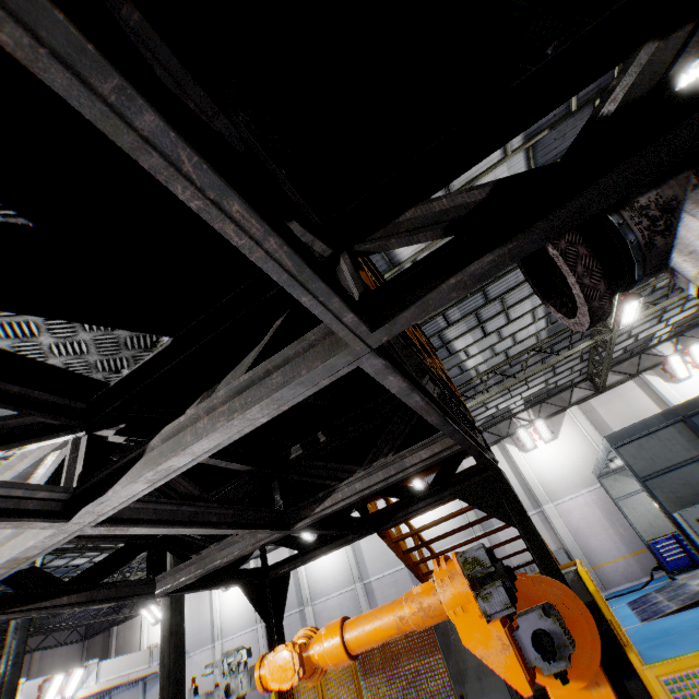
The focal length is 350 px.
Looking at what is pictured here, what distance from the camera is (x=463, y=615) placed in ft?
4.99

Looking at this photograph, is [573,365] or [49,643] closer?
[573,365]

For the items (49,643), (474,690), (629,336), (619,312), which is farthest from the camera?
(49,643)

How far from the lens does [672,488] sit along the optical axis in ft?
31.4

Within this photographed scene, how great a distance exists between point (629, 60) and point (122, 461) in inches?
118

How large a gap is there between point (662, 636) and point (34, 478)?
43.4 ft

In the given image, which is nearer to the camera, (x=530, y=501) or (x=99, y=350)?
(x=99, y=350)

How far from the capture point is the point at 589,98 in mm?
7102

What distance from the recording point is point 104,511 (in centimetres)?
195

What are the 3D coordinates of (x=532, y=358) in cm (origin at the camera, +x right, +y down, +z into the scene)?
(839, 43, 1603)

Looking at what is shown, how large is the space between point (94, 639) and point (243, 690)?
43.1 metres

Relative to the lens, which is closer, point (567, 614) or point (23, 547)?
point (567, 614)

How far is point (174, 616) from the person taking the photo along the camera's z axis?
357 inches

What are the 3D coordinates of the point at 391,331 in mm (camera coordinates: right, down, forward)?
(175, -75, 1456)

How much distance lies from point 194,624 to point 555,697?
33448 millimetres

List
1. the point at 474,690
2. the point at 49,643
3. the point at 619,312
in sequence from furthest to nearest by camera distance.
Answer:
the point at 49,643, the point at 619,312, the point at 474,690

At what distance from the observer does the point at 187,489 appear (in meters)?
2.80

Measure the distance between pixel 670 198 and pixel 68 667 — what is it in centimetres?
4606

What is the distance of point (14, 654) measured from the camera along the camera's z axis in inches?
454

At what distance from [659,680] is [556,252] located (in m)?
3.98

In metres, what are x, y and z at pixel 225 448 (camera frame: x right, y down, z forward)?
(-1.20, 0.96, 3.39)

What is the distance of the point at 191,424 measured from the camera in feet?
5.93

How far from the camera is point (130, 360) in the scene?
2238mm
